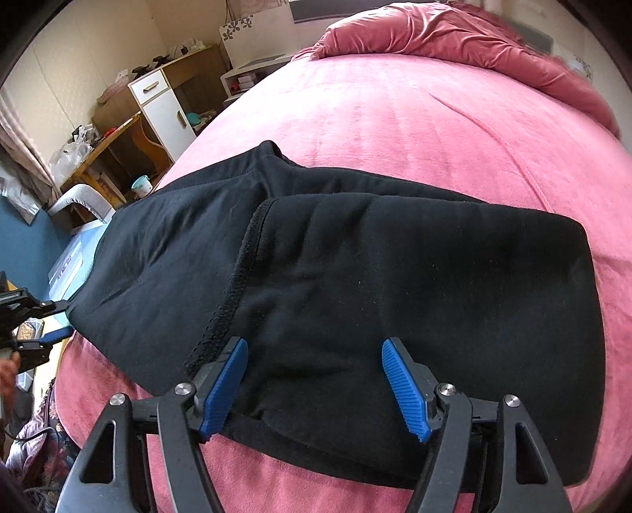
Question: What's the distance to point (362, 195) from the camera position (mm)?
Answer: 144 millimeters.

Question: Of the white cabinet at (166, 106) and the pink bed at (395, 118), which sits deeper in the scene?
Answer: The white cabinet.

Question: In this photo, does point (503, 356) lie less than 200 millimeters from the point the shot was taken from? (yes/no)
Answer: Yes.

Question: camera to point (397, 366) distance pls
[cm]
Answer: 9.2 centimeters.

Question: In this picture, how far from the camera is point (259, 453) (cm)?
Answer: 11.4 centimeters.

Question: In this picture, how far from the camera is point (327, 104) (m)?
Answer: 0.331 meters.

